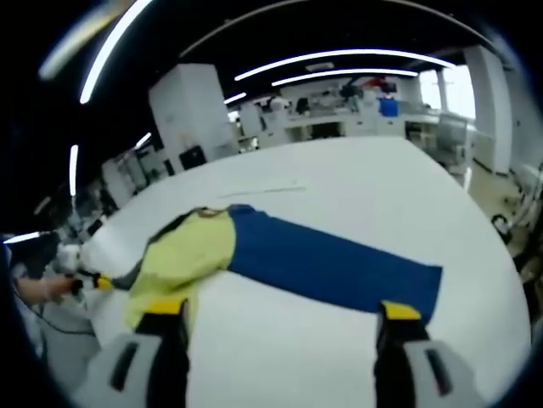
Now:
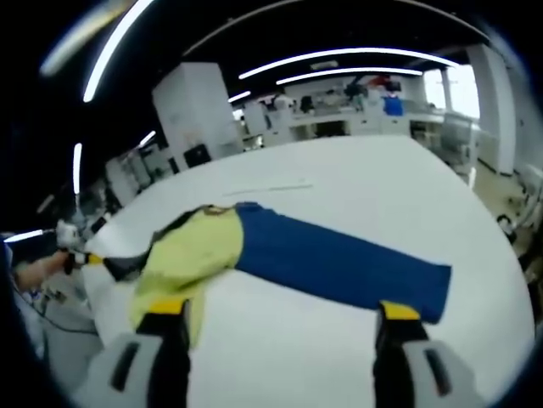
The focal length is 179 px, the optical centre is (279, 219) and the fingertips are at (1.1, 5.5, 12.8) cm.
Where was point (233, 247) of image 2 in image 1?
[226, 249]
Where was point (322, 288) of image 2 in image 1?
[315, 290]
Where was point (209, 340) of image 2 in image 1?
[202, 341]
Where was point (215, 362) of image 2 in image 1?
[211, 362]
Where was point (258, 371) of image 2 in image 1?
[251, 371]
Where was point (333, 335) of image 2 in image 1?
[328, 336]
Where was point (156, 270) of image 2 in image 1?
[150, 272]
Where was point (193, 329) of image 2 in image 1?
[190, 329]
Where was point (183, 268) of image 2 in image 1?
[177, 269]
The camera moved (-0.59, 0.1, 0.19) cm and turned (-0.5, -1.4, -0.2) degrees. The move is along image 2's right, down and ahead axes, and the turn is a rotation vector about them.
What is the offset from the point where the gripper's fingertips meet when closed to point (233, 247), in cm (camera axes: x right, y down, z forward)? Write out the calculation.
In image 1: (226, 249)
Lens distortion: small
With the camera's turn undone = (226, 249) rotated by (0.5, 1.4, 0.2) degrees = (231, 247)
Parallax in x = 231 − 233 = -2 px, too small to triangulate
Estimated depth ≈ 30.4 cm
Right of the camera ≈ -8.0 cm
Down from the camera ≈ 5.0 cm
From the fingertips = (right, down, depth) − fingertips = (-8.0, 5.0, 30.4) − (1.1, 5.5, 12.8) = (-9.1, -0.5, 17.6) cm
If I closed now, would that point be between the fingertips? no
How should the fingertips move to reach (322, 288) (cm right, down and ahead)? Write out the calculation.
In image 1: (315, 290)
Lens distortion: small
With the camera's turn undone = (315, 290) rotated by (0.5, 1.4, 0.2) degrees = (319, 289)
Parallax in x = 319 − 322 = -3 px, too small to triangulate
Estimated depth ≈ 20.5 cm
Right of the camera ≈ 5.4 cm
Down from the camera ≈ 8.6 cm
From the fingertips = (right, down, depth) − fingertips = (5.4, 8.6, 20.5) − (1.1, 5.5, 12.8) = (4.3, 3.1, 7.7) cm
If I closed now, would that point be between the fingertips? no
